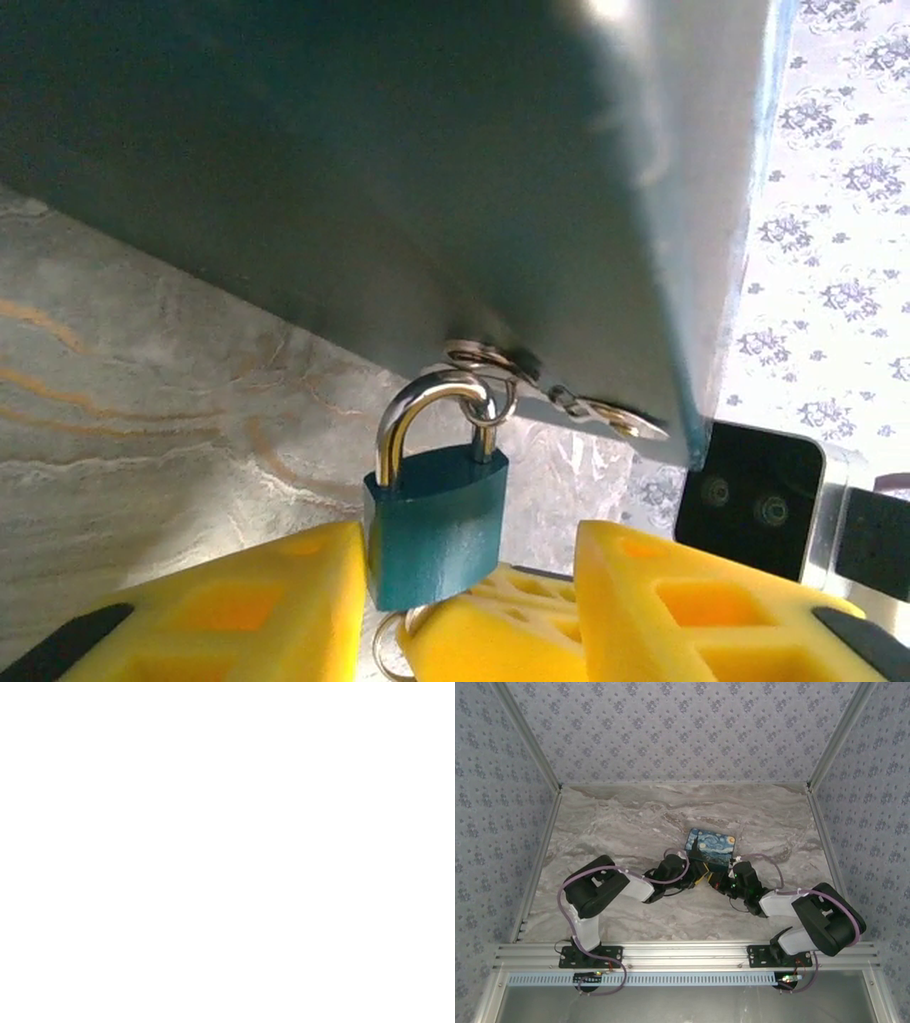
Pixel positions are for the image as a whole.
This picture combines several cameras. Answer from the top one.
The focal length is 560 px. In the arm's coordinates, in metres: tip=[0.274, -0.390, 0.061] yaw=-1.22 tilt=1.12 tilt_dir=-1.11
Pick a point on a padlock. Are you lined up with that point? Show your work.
Padlock: at (434, 519)
Spot straight below the gripper: (272, 484)
Gap right in the picture ≈ -0.005 m (measured parallel to the ground, though from here the point appears right of the landing spot)
Gap up in the picture ≈ 0.008 m (measured parallel to the ground, though from here the point appears below the landing spot)
Picture right, in the arm's axes = (cos(yaw), sin(yaw)) = (cos(-1.22), sin(-1.22)) = (0.344, -0.939)
Picture up, in the arm's axes = (-sin(yaw), cos(yaw)) = (0.939, 0.344)
Move = gap right · picture right + gap up · picture up = -0.005 · (0.344, -0.939) + 0.008 · (0.939, 0.344) = (0.006, 0.007) m
New position = tip + move = (0.274, -0.390) + (0.006, 0.007) = (0.280, -0.383) m
Distance to move = √(0.006² + 0.007²) = 0.009 m
Lined up (within 0.02 m)? 0.009 < 0.02, so yes
